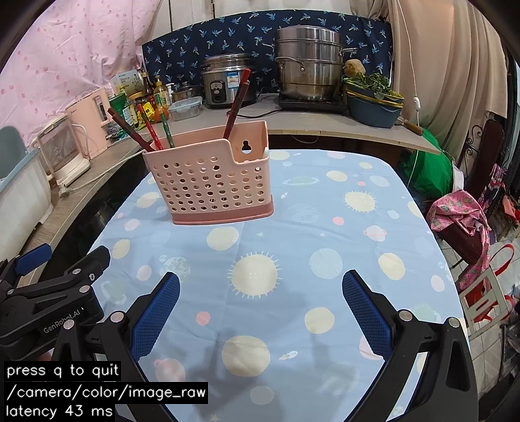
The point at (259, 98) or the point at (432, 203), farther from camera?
The point at (259, 98).

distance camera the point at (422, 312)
184 mm.

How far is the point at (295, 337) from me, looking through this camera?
198 mm.

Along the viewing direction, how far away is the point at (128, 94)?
793 mm.

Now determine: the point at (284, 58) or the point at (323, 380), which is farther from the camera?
The point at (284, 58).

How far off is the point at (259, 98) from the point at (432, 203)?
1028 mm.

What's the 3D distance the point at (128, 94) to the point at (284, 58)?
875 mm.

